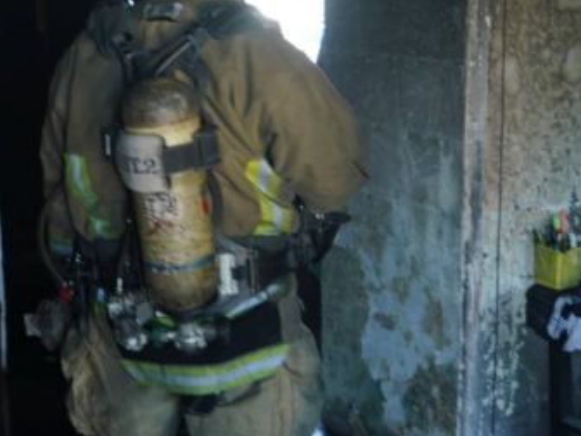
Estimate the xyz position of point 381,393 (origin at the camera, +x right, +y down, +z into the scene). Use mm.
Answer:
(314, 622, 4201)

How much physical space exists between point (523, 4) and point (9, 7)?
2603 mm

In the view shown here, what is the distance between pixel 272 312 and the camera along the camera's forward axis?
2774 millimetres

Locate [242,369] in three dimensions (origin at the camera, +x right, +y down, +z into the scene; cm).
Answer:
(-11, 35, 269)

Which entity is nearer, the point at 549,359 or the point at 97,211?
the point at 97,211

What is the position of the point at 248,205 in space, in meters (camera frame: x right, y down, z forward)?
(-0.10, -0.03, 2.78)

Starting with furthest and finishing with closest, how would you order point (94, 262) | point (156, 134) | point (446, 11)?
point (446, 11)
point (94, 262)
point (156, 134)

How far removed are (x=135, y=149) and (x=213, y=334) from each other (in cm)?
48

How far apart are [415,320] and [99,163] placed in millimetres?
1537

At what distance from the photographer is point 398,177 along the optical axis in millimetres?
3965

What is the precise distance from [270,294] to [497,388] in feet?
4.51

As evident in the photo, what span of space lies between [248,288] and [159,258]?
262 mm

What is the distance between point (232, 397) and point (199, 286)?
313 millimetres

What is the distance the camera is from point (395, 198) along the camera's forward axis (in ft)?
13.1

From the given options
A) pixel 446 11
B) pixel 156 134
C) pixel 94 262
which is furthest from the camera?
pixel 446 11

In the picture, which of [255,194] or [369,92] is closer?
[255,194]

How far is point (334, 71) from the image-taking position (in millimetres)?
4210

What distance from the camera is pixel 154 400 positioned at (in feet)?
9.45

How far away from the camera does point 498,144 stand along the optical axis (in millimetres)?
3704

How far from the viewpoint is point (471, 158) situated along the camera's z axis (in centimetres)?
367

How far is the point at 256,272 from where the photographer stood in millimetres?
2773

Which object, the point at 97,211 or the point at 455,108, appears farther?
the point at 455,108

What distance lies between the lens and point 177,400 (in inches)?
115
